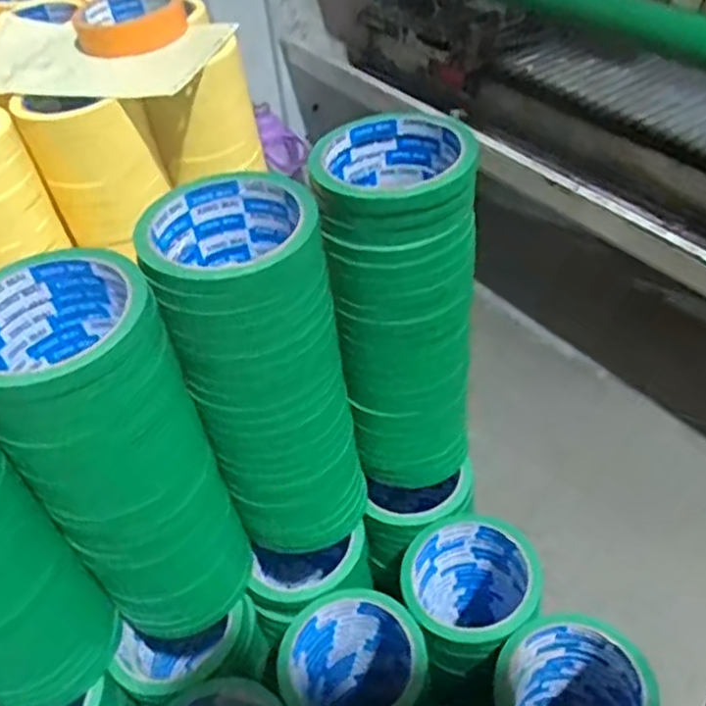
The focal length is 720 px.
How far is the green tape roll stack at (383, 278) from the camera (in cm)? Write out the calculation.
Edge pixels: (393, 113), (393, 487)
True size ≈ 25.0 cm
Size in the image = 487 - 113 = 374 px
Distance from the camera = focal length · true size / size in the image = 720 · 25.0 / 374 = 48.1 cm
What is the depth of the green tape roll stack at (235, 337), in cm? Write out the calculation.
Edge pixels: (215, 176), (283, 551)
True size ≈ 23.6 cm
Size in the image = √((283 - 215)² + (551 - 176)²) = 381 px
Distance from the camera = focal length · true size / size in the image = 720 · 23.6 / 381 = 44.6 cm
